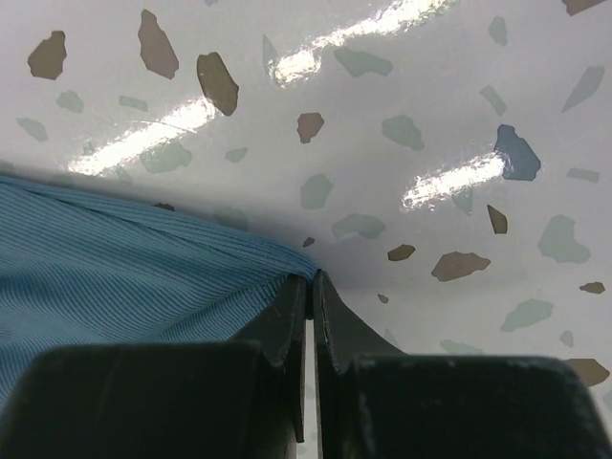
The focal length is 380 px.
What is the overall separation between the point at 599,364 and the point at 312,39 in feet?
0.55

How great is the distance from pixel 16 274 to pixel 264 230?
11.1 centimetres

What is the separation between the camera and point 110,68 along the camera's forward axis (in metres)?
0.13

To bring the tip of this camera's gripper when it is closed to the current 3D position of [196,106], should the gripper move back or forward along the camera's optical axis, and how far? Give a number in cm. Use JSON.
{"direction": "back", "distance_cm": 1.9}

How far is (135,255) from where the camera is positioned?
0.15 metres

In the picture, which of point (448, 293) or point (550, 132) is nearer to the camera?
point (550, 132)

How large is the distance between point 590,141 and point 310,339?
11.0 cm

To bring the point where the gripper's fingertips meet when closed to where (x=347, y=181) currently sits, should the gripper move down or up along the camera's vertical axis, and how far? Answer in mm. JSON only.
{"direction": "up", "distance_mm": 37}

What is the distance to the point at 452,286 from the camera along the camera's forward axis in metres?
0.15

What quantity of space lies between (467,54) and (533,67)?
0.82 inches

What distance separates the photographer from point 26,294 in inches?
6.28

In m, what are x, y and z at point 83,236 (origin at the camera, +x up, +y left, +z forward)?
(-0.001, 0.091, 0.147)

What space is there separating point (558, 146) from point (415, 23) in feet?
0.20

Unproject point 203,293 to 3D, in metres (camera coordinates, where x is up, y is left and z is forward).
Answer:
(-0.023, 0.044, 0.150)

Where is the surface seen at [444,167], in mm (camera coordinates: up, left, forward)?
(23, -45, 130)

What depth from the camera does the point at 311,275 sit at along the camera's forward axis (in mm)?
140

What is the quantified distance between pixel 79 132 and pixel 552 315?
7.66 inches

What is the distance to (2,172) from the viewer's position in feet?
0.49

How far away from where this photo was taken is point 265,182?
0.455ft

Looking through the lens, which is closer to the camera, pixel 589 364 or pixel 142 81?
pixel 142 81

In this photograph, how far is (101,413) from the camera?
1.20 inches

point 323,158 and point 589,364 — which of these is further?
point 589,364

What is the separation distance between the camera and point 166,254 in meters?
0.15

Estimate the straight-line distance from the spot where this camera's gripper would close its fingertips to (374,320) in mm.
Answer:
33

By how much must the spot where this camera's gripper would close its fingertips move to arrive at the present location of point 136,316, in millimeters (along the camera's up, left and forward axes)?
(-16, 72, 5)
